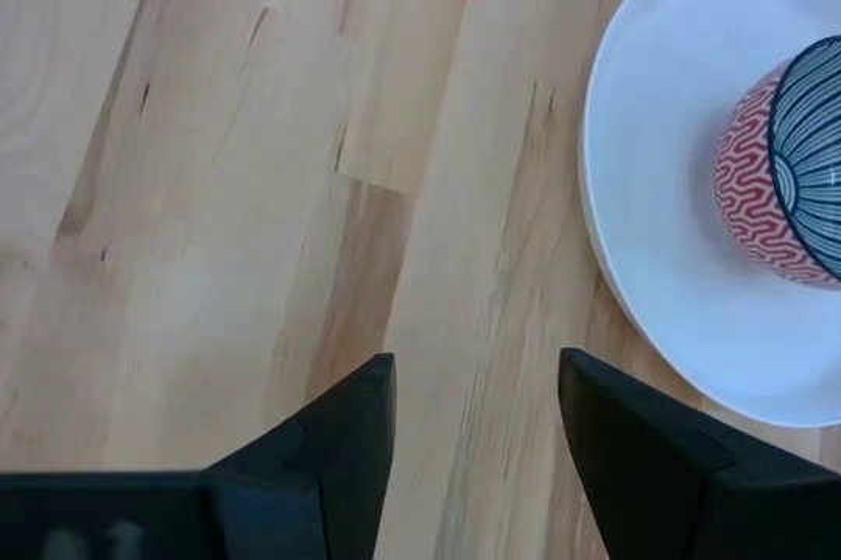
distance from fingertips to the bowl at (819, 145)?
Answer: about 280 mm
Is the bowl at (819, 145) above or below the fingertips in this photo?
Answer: above
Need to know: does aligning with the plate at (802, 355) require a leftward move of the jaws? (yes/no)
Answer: no
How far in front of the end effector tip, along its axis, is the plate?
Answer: about 158 mm
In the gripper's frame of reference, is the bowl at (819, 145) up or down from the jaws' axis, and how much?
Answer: up by 34 mm
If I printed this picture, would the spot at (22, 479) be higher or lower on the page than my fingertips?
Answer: lower
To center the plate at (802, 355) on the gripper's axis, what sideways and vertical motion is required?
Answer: right by 202 mm; down by 79 mm
